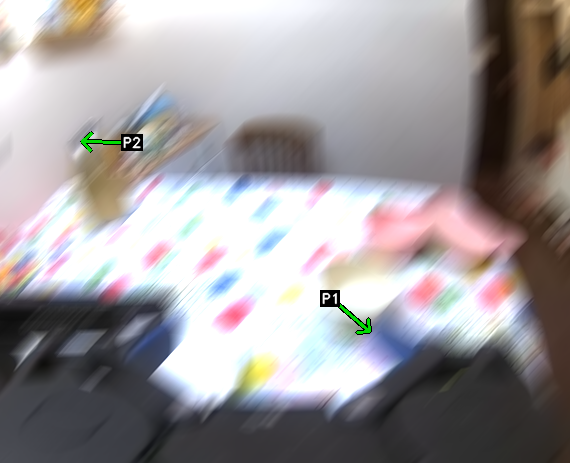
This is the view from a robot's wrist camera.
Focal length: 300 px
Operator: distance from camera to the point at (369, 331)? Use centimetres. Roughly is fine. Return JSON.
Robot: {"result_cm": 36}
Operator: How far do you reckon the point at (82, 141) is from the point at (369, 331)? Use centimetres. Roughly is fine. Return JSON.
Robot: {"result_cm": 73}
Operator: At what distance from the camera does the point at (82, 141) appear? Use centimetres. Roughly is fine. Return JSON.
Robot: {"result_cm": 57}
